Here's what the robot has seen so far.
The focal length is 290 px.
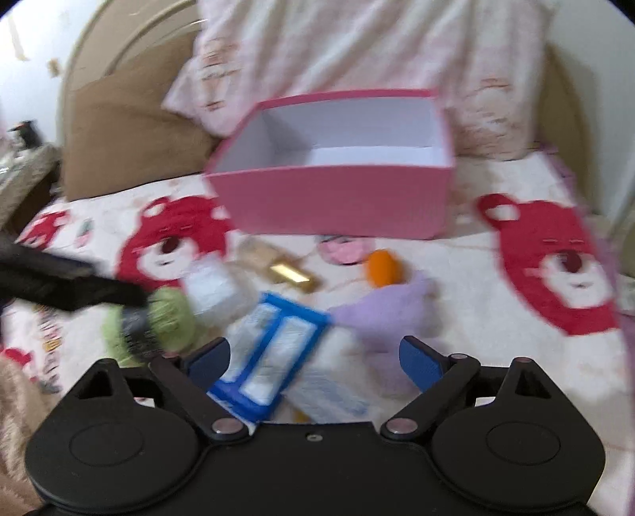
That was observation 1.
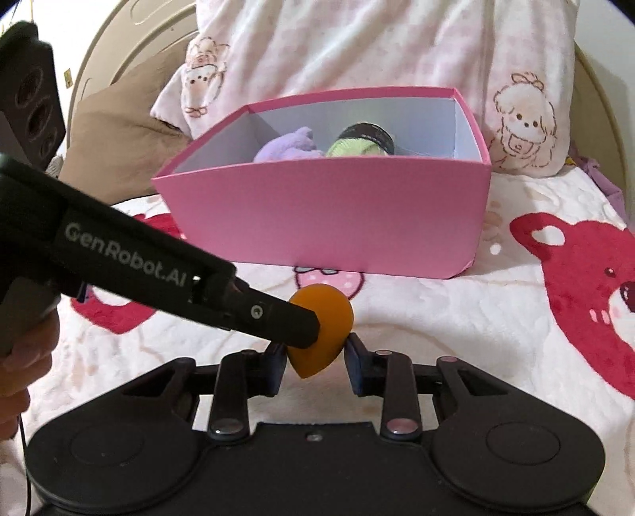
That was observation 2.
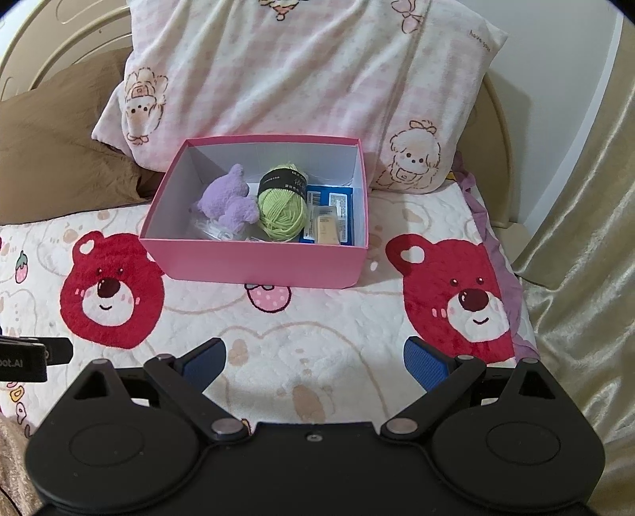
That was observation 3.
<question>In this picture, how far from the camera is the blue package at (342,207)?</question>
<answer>492 millimeters</answer>
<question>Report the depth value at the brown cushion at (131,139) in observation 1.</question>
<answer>549 millimeters</answer>
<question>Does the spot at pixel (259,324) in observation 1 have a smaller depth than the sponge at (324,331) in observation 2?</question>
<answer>no</answer>
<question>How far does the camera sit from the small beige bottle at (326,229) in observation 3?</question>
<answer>433 millimeters</answer>
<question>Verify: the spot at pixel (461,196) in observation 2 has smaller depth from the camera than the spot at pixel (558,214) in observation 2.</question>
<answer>yes</answer>
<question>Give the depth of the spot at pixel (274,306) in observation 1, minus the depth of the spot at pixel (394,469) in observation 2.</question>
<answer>284 millimeters</answer>
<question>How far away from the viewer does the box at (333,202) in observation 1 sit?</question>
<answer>334 millimeters</answer>
